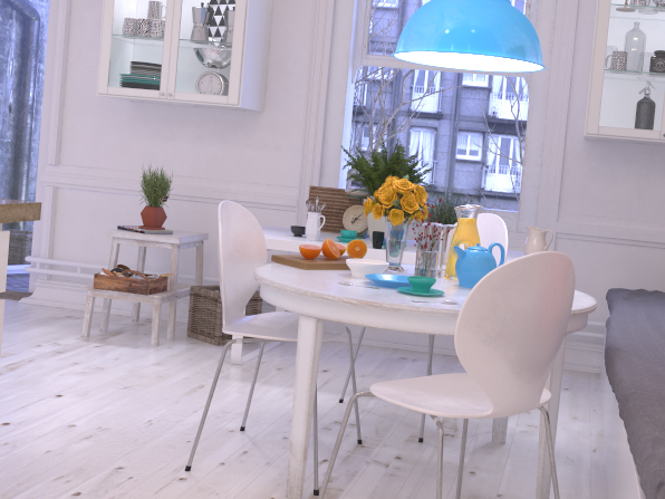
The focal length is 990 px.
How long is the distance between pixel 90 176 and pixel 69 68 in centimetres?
65

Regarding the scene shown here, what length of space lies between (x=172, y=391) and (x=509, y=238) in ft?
6.84

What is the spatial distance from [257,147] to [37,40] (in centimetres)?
220

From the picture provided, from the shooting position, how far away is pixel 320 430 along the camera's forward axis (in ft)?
12.3

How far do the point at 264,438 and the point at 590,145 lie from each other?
2.58 metres

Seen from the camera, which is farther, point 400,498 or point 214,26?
point 214,26

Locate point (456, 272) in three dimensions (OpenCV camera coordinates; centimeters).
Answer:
(41, 8, 328)

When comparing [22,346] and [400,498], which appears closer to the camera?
[400,498]

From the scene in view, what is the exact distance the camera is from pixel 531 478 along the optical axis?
3.34 metres

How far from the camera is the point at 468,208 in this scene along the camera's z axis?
342 centimetres

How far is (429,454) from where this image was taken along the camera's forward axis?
11.6 feet

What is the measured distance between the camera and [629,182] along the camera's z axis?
16.9 ft

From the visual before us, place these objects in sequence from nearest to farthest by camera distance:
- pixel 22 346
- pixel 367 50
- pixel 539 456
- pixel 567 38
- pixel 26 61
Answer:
1. pixel 539 456
2. pixel 22 346
3. pixel 567 38
4. pixel 367 50
5. pixel 26 61

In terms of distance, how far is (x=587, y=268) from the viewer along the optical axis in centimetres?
523

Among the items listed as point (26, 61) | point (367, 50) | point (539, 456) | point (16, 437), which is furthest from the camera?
point (26, 61)

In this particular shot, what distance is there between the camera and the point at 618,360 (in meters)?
3.00

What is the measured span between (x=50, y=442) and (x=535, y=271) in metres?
1.85

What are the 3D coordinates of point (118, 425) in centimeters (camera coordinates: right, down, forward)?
(-76, 63, 363)

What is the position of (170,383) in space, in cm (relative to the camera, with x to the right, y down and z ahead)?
(-68, 57, 430)

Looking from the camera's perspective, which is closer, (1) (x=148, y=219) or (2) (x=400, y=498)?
(2) (x=400, y=498)

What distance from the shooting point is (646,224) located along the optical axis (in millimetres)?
5134

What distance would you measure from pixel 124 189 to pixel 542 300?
3.92 metres

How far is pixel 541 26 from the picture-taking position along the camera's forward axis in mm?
5237
